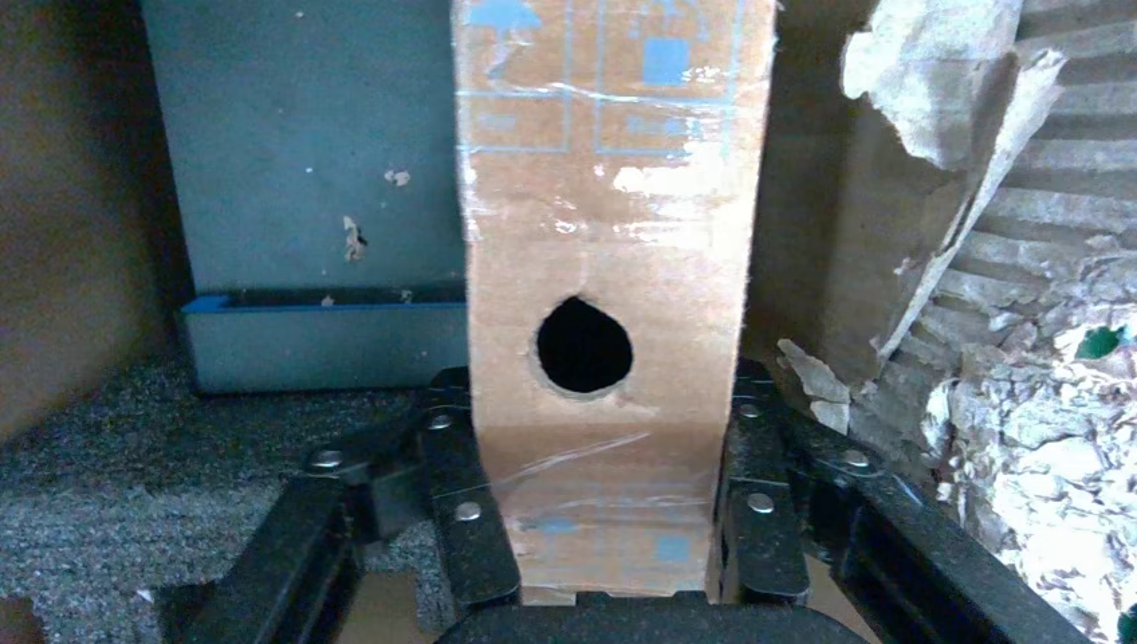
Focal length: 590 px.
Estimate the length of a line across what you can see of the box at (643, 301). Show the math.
Actual size ~ 4.8 cm
Edges: (469, 301), (743, 301)
Apparent size = 743 - 469 = 274 px
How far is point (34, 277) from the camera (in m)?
0.22
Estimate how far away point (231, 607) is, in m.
0.07
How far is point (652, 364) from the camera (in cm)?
10.6
